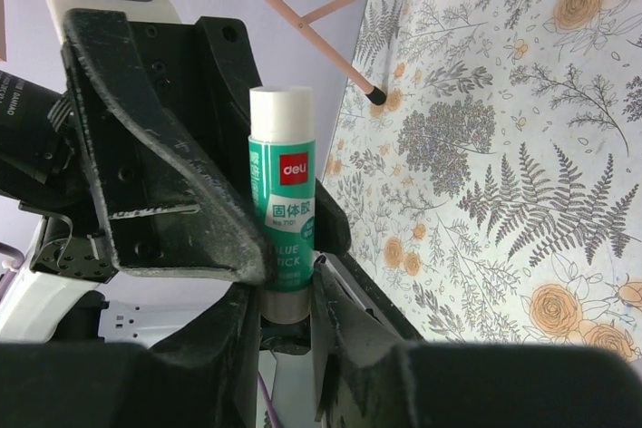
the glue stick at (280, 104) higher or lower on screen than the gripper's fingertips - higher
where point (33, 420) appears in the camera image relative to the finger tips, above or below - below
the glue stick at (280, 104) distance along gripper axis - 0.8 centimetres
